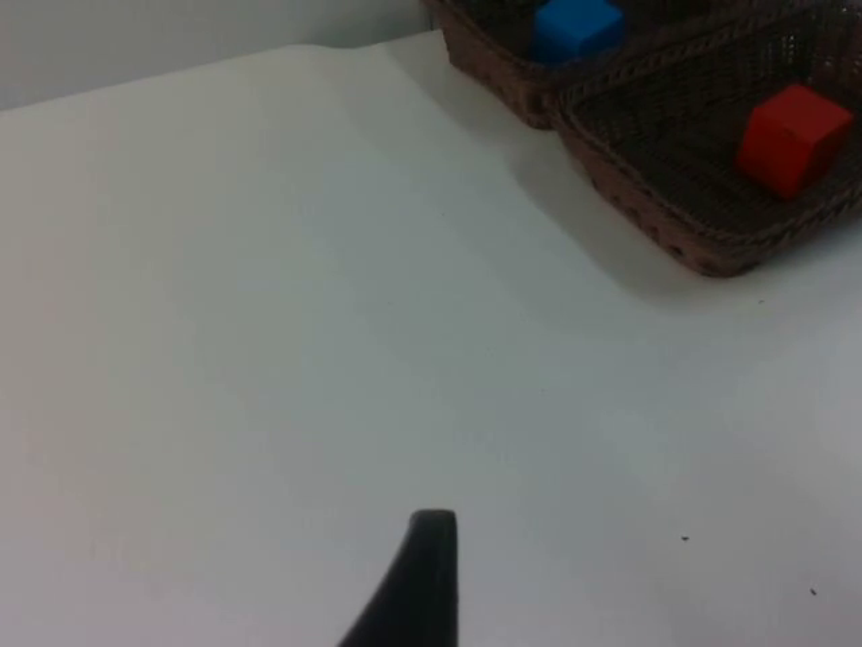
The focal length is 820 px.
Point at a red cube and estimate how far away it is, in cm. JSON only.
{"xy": [792, 134], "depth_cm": 54.6}
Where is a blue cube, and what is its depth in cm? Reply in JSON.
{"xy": [579, 27], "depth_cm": 63.1}
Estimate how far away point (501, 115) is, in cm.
67.6
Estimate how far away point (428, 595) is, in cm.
8.9
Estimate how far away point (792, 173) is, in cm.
55.9
